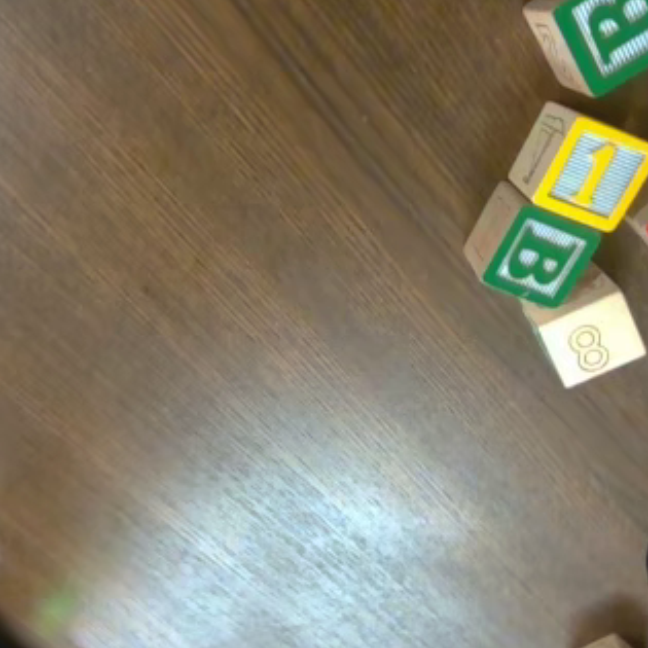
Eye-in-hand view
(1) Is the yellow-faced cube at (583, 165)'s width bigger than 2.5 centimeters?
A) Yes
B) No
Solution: A) Yes
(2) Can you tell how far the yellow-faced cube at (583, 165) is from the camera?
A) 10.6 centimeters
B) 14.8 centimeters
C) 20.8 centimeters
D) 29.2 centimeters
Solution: C) 20.8 centimeters
